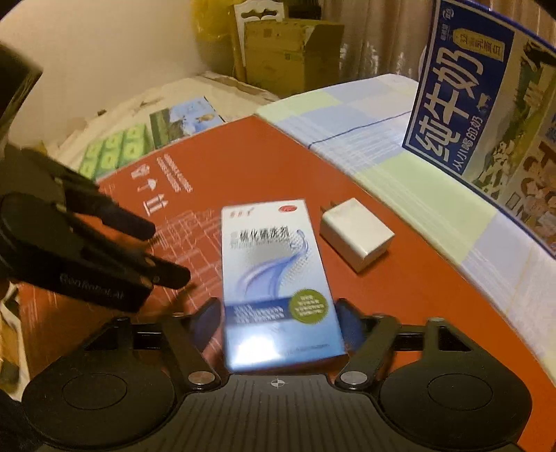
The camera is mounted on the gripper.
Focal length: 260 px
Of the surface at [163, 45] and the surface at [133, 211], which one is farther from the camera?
the surface at [163, 45]
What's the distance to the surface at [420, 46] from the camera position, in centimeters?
94.3 centimeters
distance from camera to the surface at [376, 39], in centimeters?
111.6 centimeters
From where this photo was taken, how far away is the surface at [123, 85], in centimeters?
111.9 centimeters
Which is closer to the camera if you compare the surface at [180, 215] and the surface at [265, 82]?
the surface at [180, 215]
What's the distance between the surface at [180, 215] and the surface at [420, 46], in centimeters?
151.2 centimeters
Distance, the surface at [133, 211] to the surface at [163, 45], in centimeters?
144.0 centimeters
